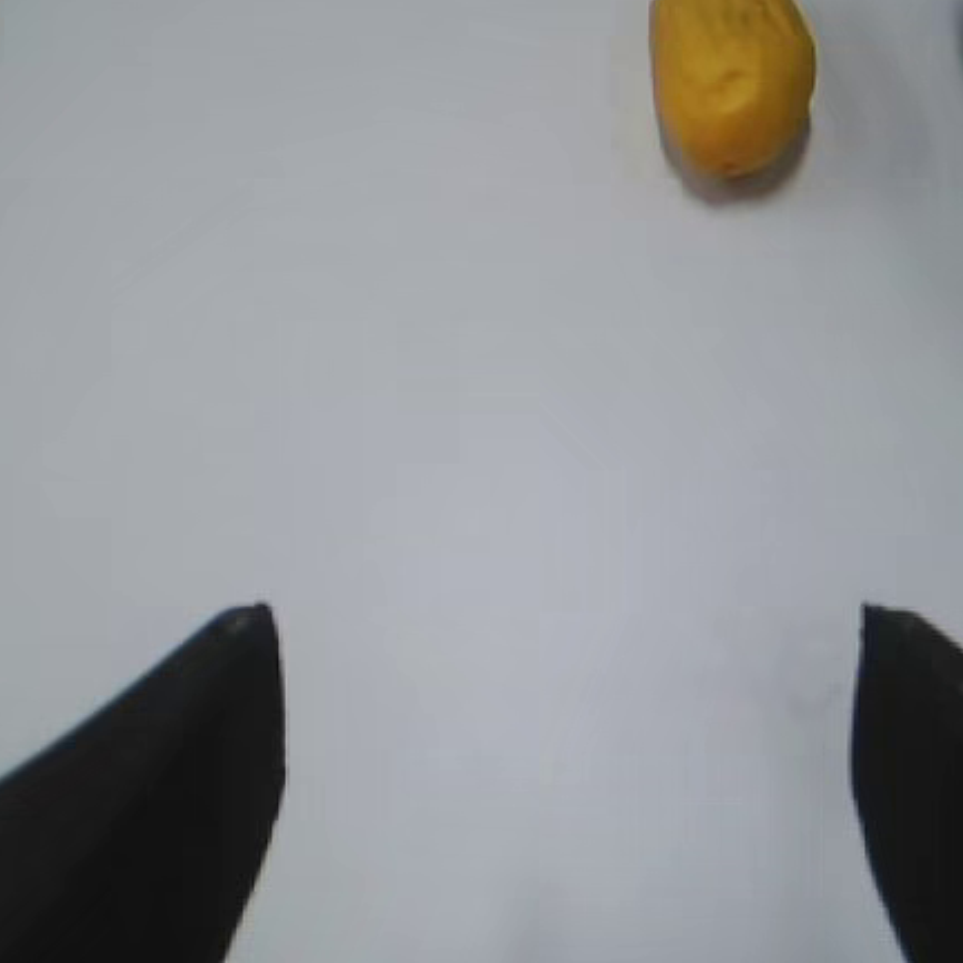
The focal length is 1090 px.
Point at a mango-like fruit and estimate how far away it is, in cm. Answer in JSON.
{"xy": [730, 39], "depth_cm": 41.8}
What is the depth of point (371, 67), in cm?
50.3
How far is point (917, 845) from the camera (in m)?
0.101
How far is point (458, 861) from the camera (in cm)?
33.7
